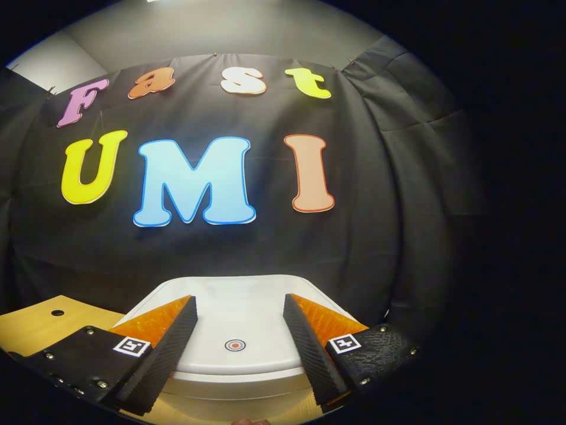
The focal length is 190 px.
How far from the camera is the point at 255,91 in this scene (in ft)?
1.99

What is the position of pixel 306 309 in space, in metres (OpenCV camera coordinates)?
(0.023, 0.085, 0.129)

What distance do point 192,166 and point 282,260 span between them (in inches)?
16.36

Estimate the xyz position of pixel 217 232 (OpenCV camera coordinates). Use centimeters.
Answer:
(-18.0, 6.2, 49.6)

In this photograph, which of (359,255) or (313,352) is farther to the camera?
(359,255)

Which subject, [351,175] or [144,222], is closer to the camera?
[144,222]

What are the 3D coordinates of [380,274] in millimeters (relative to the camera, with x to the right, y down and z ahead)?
(390, 259, 623)

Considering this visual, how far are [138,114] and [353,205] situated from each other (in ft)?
2.89

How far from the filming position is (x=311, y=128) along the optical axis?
2.098 ft

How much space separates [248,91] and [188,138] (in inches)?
13.29

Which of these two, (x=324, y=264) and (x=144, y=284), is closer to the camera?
(x=144, y=284)

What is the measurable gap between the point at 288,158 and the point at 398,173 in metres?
0.45

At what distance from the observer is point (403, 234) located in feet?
2.02

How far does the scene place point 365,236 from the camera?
629 mm

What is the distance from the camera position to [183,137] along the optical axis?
1.639 ft

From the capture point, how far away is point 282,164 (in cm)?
58.5

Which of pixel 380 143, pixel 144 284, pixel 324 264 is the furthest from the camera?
pixel 380 143

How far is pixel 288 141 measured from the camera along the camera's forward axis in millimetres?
601

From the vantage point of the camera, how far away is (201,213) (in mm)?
486

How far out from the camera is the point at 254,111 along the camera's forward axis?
584 mm

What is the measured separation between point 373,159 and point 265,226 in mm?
525

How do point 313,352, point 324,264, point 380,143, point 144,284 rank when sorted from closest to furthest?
point 313,352, point 144,284, point 324,264, point 380,143

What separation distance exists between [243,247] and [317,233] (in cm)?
23.7
